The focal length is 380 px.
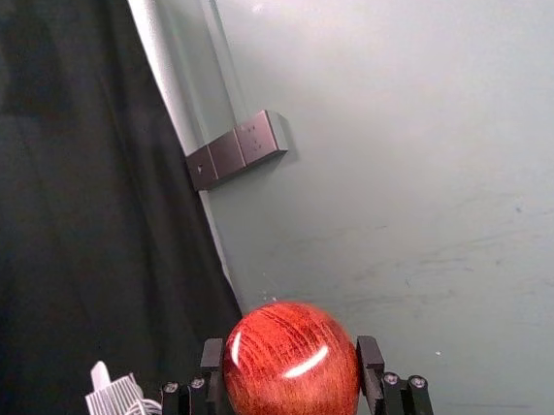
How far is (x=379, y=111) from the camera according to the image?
66.6 cm

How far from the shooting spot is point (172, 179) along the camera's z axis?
91.2cm

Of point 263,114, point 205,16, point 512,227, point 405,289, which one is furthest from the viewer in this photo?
point 205,16

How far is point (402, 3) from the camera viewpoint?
2.040ft

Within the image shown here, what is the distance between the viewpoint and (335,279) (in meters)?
0.76

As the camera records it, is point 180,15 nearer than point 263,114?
No

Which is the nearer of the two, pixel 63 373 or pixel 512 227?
pixel 512 227

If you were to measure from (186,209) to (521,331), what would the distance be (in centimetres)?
69.9

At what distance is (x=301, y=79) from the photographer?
29.39 inches

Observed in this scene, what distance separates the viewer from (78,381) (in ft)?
2.39

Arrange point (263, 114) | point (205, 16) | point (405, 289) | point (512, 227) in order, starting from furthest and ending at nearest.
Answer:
1. point (205, 16)
2. point (263, 114)
3. point (405, 289)
4. point (512, 227)

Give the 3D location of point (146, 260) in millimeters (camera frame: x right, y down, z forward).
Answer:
(-297, 120, 856)

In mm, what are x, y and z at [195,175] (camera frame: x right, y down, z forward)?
(-195, -75, 910)

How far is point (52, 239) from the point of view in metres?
0.75

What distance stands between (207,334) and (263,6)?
2.372 feet

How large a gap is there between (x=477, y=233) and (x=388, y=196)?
151 millimetres

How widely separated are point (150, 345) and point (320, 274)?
405 millimetres

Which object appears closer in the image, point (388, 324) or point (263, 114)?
point (388, 324)

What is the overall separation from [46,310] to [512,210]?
0.83 meters

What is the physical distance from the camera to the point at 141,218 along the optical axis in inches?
34.25

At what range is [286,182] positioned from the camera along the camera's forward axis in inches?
31.46

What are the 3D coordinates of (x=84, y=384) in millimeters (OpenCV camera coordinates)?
(-381, 352, 736)

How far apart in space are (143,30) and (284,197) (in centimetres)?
57.1
